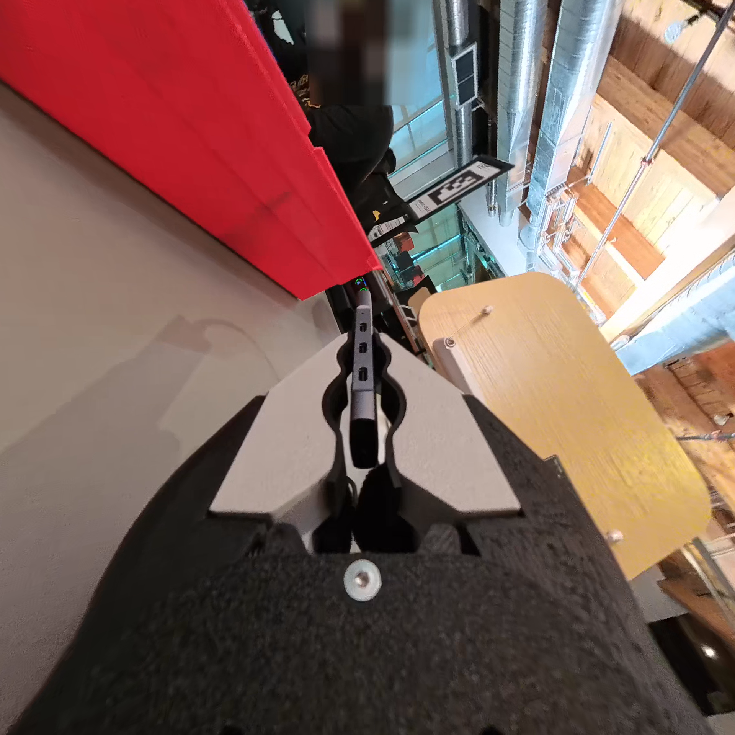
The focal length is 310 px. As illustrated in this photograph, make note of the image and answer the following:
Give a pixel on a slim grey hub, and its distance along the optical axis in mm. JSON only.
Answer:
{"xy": [364, 381], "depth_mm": 106}

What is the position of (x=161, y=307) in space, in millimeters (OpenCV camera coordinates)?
(-109, -32, 164)

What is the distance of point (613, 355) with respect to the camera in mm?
388

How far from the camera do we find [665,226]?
3.257 m

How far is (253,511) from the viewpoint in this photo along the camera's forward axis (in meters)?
0.064

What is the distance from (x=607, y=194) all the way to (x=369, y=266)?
501.6cm

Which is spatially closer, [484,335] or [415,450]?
[415,450]

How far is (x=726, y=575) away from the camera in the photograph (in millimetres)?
3705

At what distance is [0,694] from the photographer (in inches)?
2.67

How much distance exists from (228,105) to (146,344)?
0.136 metres

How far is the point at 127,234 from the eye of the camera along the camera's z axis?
16.6 cm

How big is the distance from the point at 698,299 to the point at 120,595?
10.893 ft

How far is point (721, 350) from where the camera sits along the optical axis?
3115 mm

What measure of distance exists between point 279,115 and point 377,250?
3.735m

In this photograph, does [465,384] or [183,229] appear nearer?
[183,229]

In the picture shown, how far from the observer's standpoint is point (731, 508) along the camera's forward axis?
3.733 meters

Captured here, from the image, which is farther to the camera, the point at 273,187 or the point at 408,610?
the point at 273,187

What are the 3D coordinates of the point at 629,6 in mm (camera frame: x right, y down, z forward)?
(2204, -3038, 2594)

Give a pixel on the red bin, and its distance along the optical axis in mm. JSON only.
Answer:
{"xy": [179, 131], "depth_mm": 173}
